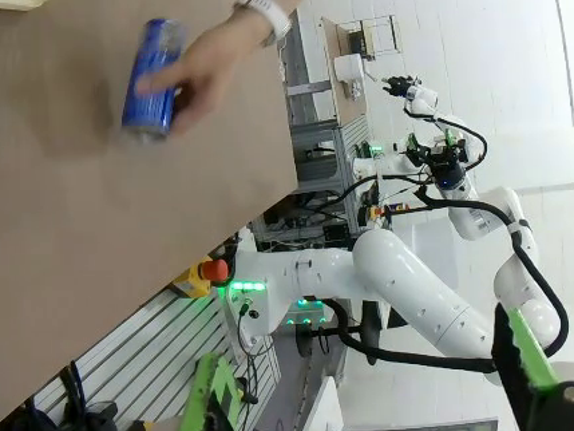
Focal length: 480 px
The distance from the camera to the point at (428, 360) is 80.7 centimetres.
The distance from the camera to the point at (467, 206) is 111.2 centimetres.
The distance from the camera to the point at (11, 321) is 36.1 centimetres.
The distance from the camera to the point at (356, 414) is 368.5 centimetres.
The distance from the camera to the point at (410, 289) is 87.0 centimetres.
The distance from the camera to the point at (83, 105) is 47.9 centimetres.
